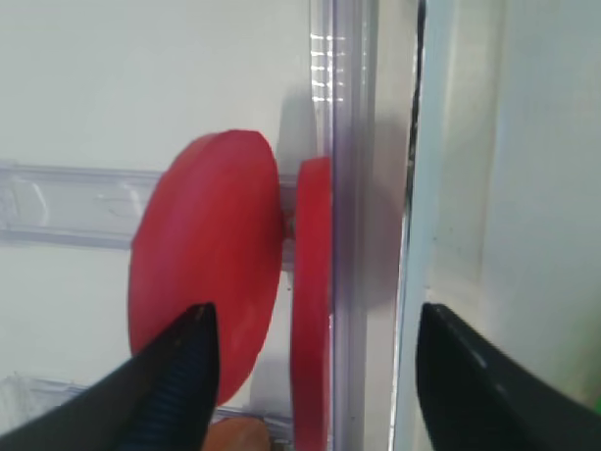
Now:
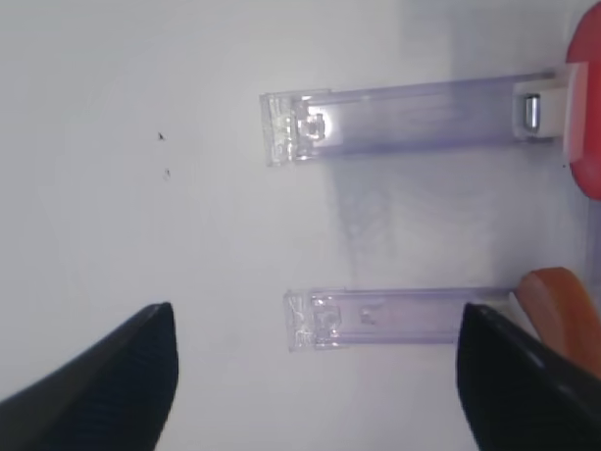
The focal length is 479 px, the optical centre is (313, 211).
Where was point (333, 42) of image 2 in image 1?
[15, 107]
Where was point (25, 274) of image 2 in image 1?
out of view
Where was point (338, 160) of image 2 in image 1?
[42, 242]
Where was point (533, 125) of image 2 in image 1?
hidden
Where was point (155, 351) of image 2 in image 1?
on the gripper
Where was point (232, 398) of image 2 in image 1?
out of view
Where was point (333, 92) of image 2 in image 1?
[24, 165]
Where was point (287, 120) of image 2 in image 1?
out of view
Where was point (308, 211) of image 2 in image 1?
[20, 292]
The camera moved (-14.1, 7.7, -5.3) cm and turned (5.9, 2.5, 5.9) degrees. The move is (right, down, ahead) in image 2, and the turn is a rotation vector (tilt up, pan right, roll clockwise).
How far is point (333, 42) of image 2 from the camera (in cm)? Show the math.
Same point in image 1: (15, 107)
Lens distortion: small
With the camera's turn undone = (15, 107) rotated by (-5.9, -2.5, -5.9) degrees = (-17, 188)
Shift in x = -17 − 333 = -350 px
Pixels from centre = -17 − 313 = -330 px
Depth = (focal length × move right − pixels from centre × move ahead) ÷ shift = (479 × (-14.1) − (-330) × (-5.3)) ÷ (-350) = (-6753.9 − 1749) ÷ (-350) = -8502.9 ÷ (-350) = 24.3 cm
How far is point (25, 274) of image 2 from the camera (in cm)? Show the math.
Same point in image 1: out of view, so can't triangulate
Estimated depth ≈ 31.1 cm
